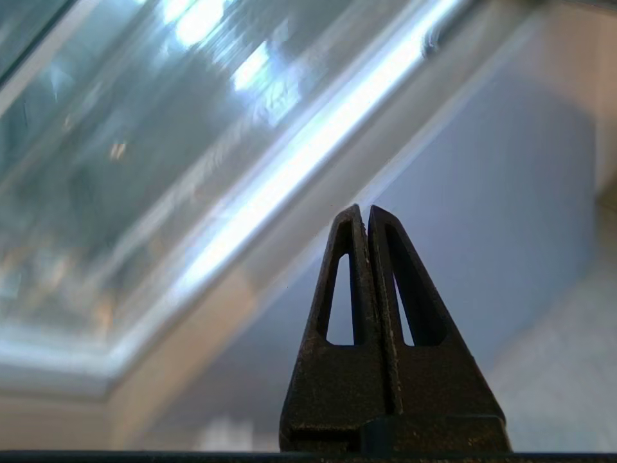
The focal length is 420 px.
Input: Which one's further back, pixel <116, 116> or pixel <225, 408>?
Output: pixel <225, 408>
Input: Give the depth of pixel <610, 65> relative to the camera. In cm, please.
Output: 43.0 cm
Input: Depth check: which is nearer the camera, pixel <253, 105> or pixel <609, 325>?
Output: pixel <253, 105>
Input: need distance pixel <253, 105> to pixel <256, 244>
In cm, please.
Output: 12.3 cm
Input: Distance of pixel <609, 325> relative to pixel <81, 370>? In cm, please.
Output: 94.6 cm
Input: Find the distance between pixel <256, 244> and the camera. In cm, please.
Output: 39.0 cm
